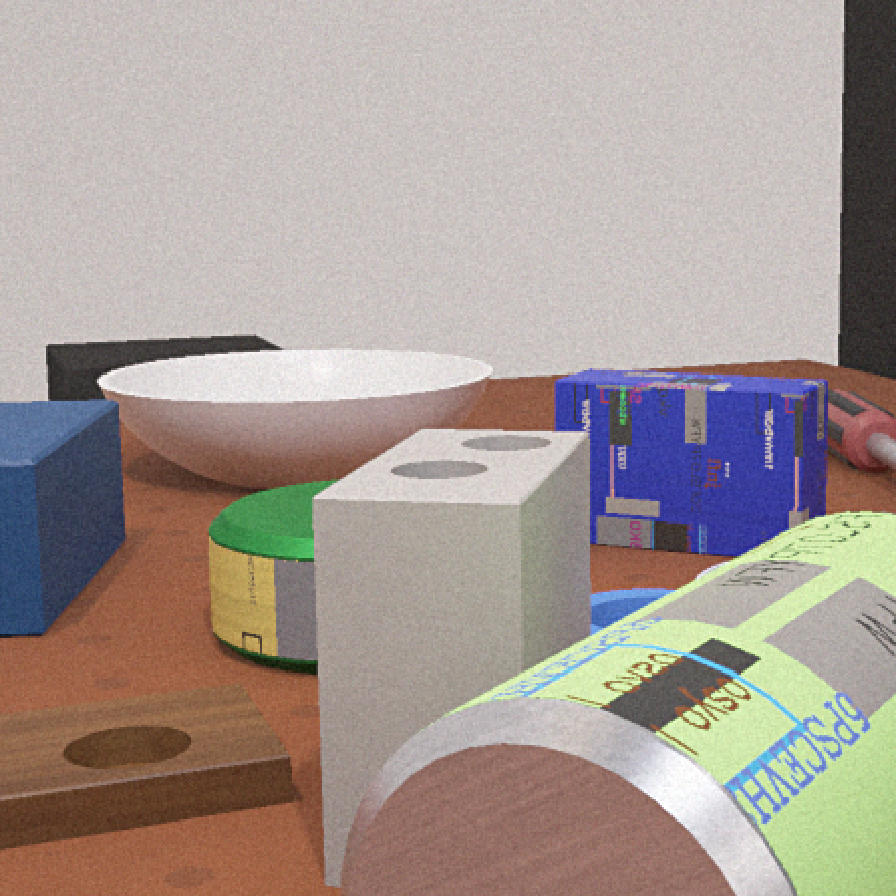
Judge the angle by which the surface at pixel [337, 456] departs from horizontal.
43 deg

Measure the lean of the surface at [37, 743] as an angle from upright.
90 deg

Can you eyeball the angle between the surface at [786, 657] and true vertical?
66 deg

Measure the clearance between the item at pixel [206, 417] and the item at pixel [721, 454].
75 millimetres

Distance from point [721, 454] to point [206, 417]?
196 millimetres

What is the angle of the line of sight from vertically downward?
80 deg

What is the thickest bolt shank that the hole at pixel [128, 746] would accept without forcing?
25 millimetres

